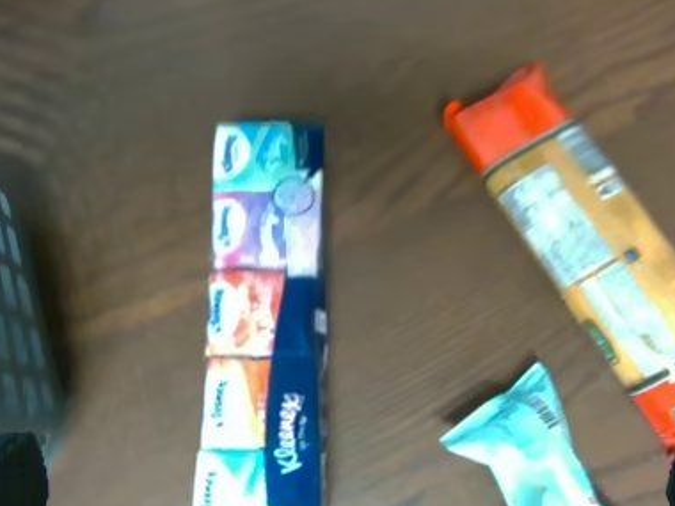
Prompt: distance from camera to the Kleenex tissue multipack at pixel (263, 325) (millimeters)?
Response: 351

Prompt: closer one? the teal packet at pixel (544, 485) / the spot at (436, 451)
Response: teal packet at pixel (544, 485)

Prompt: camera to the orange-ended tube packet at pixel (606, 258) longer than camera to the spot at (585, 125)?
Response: nope

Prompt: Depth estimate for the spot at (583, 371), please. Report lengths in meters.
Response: 0.394

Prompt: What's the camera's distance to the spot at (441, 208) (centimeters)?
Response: 43.3

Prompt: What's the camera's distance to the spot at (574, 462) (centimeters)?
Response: 34.0

